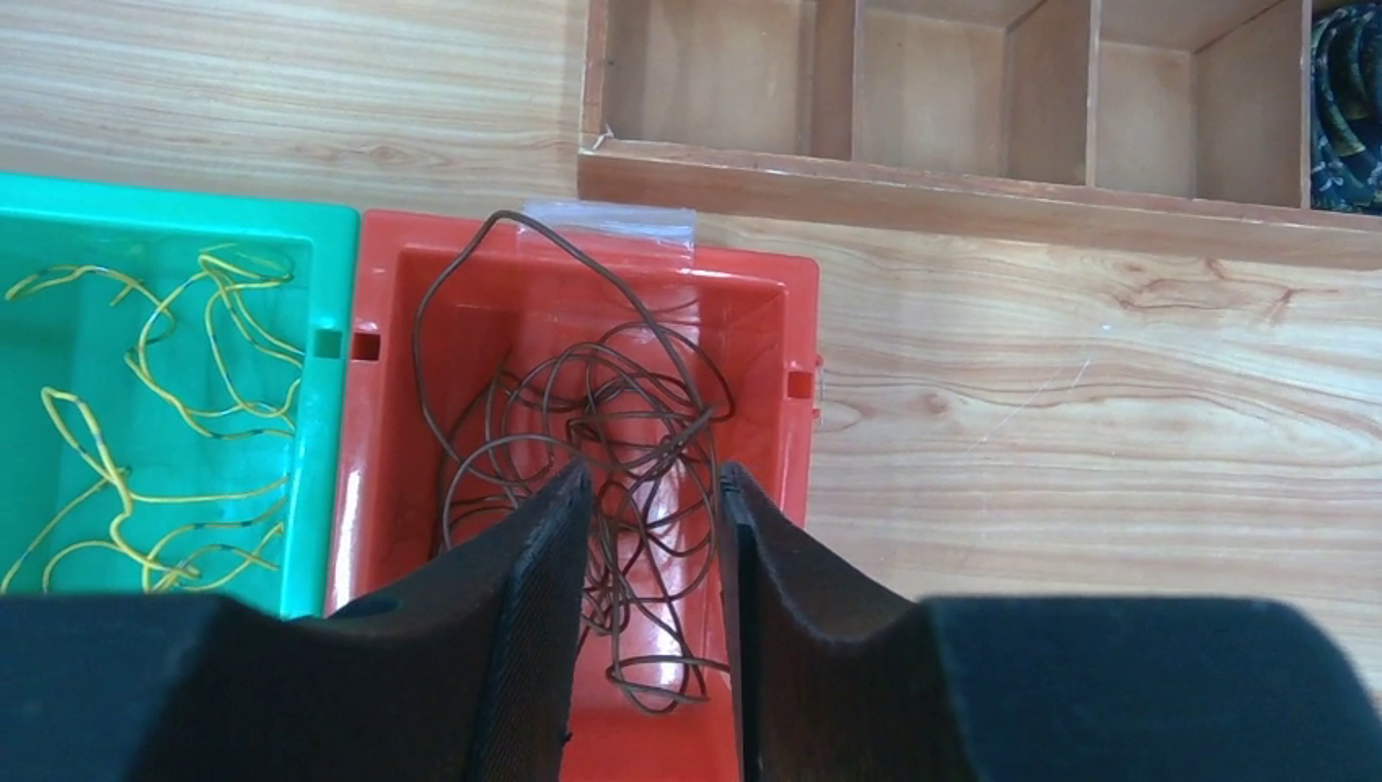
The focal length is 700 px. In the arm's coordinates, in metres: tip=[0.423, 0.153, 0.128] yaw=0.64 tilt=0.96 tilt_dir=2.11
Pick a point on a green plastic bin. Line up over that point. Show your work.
Green plastic bin: at (131, 228)
Spot straight below the gripper: (629, 465)
Error right in the image ≈ -0.126 m
Error up in the image ≈ 0.059 m
Image right, in the arm's axes = (cos(yaw), sin(yaw)) = (cos(0.64), sin(0.64)) = (0.802, 0.597)
Image up, in the arm's axes = (-sin(yaw), cos(yaw)) = (-0.597, 0.802)
Move = error right × image right + error up × image up = -0.126 × (0.802, 0.597) + 0.059 × (-0.597, 0.802) = (-0.136, -0.028) m
New position = tip + move = (0.423, 0.153) + (-0.136, -0.028) = (0.287, 0.125) m
Length of the move = √((-0.136)² + (-0.028)²) = 0.139 m
Already lined up (within 0.02 m)? 0.139 ≥ 0.02, so no
